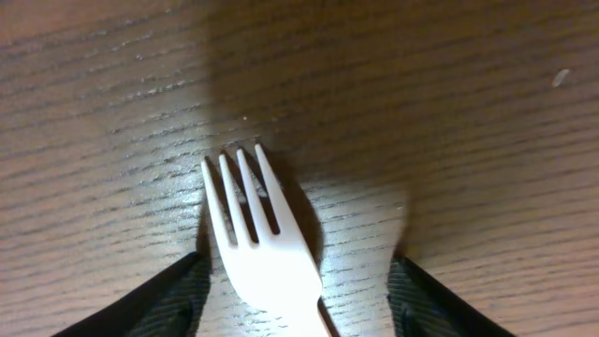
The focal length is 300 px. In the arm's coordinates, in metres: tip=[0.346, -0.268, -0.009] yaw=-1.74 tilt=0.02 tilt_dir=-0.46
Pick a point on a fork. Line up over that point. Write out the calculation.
Fork: at (271, 270)
Spot straight below the gripper: (296, 278)
Offset right in the picture ≈ -0.007 m
Offset up in the picture ≈ 0.009 m
Picture right, in the arm's axes = (cos(yaw), sin(yaw)) = (cos(-1.74), sin(-1.74)) = (-0.168, -0.986)
Picture up, in the arm's axes = (-sin(yaw), cos(yaw)) = (0.986, -0.168)
Move = offset right * picture right + offset up * picture up = -0.007 * (-0.168, -0.986) + 0.009 * (0.986, -0.168) = (0.010, 0.005) m
Goal = tip + move = (0.346, -0.268) + (0.010, 0.005) = (0.356, -0.263) m
Length of the move = sqrt(0.010^2 + 0.005^2) = 0.011 m
Lined up already (within 0.02 m)? 0.011 < 0.02, so yes
